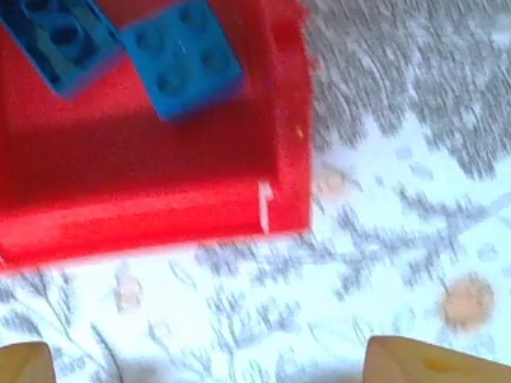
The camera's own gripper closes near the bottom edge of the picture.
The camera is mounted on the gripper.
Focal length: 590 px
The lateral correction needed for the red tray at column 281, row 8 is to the right.
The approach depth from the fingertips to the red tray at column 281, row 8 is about 8.6 cm.
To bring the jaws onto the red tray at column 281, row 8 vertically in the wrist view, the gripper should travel 3.8 cm up.
